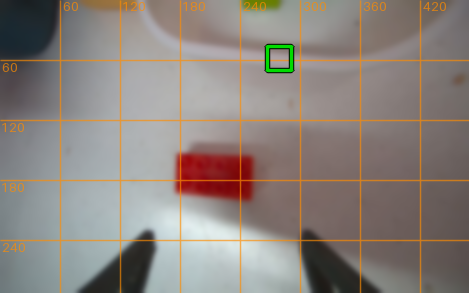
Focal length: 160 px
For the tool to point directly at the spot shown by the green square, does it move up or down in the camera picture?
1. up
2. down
1. up
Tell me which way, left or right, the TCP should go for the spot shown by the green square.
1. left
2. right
2. right
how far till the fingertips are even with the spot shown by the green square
2.4 cm
